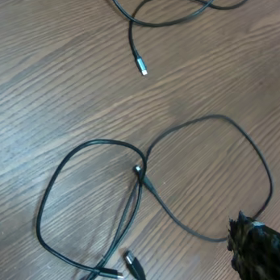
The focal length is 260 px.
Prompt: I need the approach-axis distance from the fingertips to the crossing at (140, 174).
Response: Approx. 247 mm.

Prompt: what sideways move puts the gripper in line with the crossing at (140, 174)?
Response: About 43 mm to the right, I think.

